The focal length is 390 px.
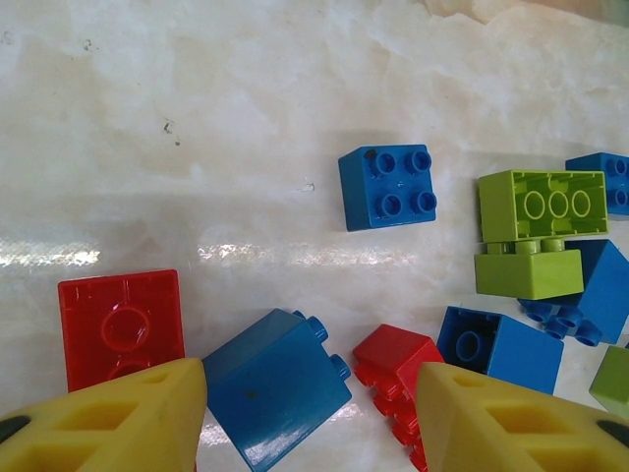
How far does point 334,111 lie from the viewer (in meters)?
0.165

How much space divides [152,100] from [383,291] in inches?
4.69

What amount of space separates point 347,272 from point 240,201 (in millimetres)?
53

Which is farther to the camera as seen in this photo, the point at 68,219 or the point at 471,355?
the point at 471,355

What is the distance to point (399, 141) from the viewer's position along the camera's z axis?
0.577 ft

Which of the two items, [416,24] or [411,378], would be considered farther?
[416,24]

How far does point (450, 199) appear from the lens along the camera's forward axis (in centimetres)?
18.5

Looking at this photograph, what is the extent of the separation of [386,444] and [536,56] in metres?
0.215

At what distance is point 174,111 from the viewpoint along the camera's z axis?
14.1 cm

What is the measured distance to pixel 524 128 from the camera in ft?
0.672

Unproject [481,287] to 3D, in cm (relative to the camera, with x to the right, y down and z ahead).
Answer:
(8.3, 2.3, 18.6)

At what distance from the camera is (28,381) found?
0.398ft

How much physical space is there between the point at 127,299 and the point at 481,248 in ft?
0.522

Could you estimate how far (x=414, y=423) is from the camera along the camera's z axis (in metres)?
0.139

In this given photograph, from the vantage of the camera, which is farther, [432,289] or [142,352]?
[432,289]

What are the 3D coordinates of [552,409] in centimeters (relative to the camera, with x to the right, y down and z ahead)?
(4.3, 3.0, 6.8)

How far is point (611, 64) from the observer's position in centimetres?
23.4
